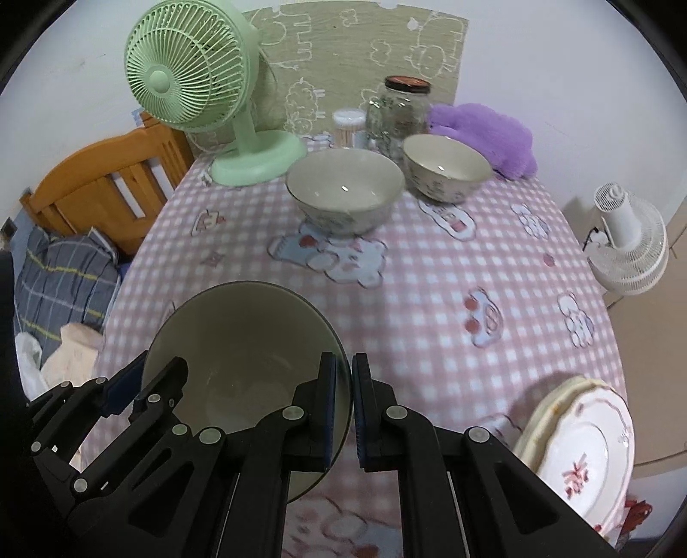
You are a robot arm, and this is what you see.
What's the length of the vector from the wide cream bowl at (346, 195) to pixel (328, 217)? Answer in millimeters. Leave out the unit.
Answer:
87
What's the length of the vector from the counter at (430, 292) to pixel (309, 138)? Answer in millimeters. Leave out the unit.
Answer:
375
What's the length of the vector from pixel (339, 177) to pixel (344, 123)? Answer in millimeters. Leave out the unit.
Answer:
130
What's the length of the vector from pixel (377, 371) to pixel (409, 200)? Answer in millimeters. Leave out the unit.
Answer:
240
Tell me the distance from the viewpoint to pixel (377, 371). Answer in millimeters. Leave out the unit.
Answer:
225
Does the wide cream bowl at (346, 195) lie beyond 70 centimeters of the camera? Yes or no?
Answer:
No.
